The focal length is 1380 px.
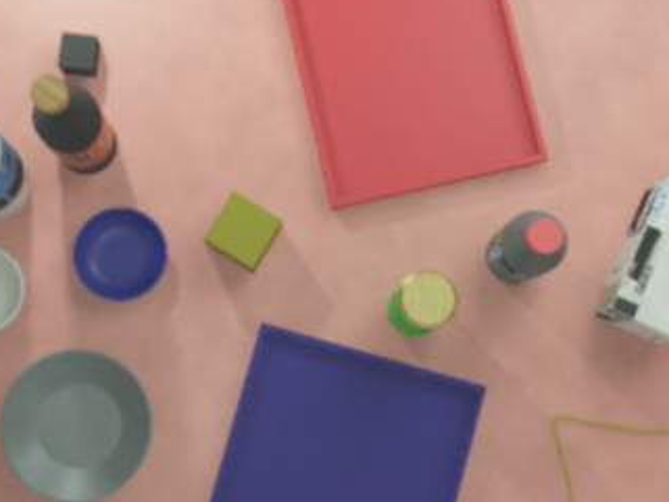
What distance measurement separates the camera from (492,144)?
1.365 metres

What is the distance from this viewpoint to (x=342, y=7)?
4.511 feet

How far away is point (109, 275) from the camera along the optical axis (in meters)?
1.335

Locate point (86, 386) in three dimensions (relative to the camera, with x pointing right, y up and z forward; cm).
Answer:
(-23.8, -13.0, 132.3)

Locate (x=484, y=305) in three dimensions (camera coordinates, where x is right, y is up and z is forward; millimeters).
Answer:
(146, -52, 1350)

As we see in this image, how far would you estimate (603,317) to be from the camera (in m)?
1.342

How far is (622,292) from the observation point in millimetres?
1279

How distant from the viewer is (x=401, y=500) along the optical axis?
52.07 inches

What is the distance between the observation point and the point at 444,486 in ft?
4.350

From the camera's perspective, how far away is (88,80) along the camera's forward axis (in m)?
1.360

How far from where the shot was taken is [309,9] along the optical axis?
1.373 metres
